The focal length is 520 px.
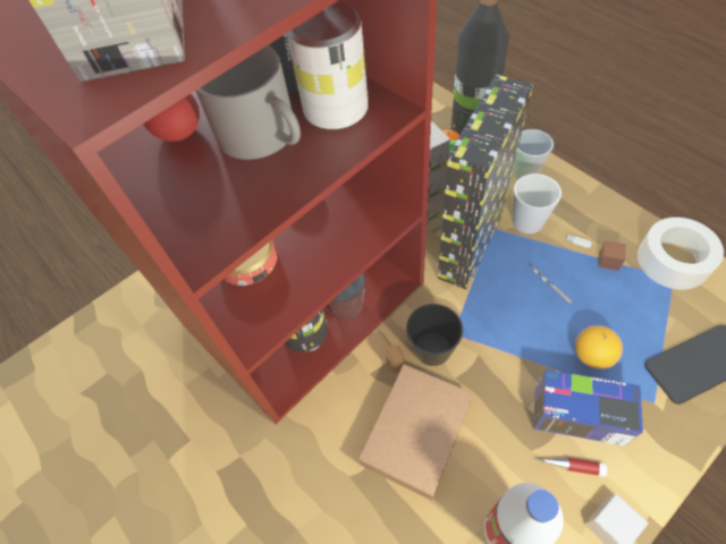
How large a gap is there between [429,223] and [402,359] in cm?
28.0

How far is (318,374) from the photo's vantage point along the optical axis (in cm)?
83.7

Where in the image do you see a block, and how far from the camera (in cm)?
(616, 521), 66.3 cm

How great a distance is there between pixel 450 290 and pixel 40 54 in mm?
687

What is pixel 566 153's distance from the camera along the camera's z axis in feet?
7.63

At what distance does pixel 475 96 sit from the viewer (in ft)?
3.21

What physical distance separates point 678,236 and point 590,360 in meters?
0.31

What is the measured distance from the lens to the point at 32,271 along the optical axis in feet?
7.20

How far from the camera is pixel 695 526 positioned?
151.6cm

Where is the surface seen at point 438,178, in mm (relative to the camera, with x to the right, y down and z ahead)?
(125, -156, 871)

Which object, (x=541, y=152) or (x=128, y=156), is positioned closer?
(x=128, y=156)

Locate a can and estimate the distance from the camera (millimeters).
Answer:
(330, 67), 516 millimeters

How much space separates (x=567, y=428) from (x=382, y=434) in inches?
10.34

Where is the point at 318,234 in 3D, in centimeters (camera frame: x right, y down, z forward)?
(-6.4, -5.4, 75.0)

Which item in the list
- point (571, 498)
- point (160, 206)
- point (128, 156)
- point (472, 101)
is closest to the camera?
point (160, 206)

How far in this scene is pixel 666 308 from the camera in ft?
2.84

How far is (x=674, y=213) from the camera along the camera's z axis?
6.922 ft

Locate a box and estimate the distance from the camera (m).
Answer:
(588, 408), 0.715 m

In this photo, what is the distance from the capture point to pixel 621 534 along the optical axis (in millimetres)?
655

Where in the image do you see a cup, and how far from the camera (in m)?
(532, 146), 1.022 m

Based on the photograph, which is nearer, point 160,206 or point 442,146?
point 160,206
